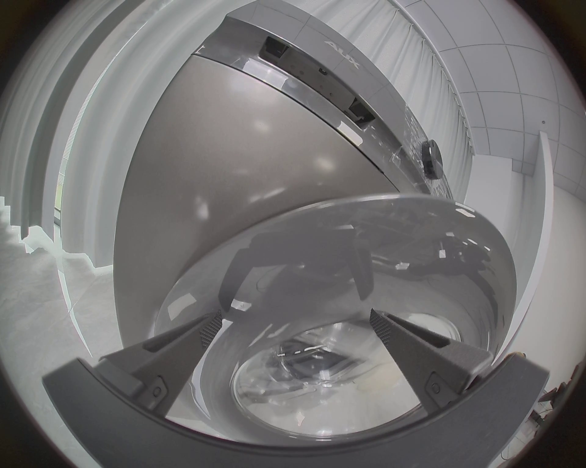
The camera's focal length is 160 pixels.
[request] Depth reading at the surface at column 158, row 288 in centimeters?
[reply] Maybe 11.8 centimeters.
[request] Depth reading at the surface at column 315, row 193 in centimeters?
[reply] Maybe 14.3 centimeters.
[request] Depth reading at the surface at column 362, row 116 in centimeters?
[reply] Maybe 12.9 centimeters.
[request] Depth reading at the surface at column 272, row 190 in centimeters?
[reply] Maybe 13.0 centimeters.
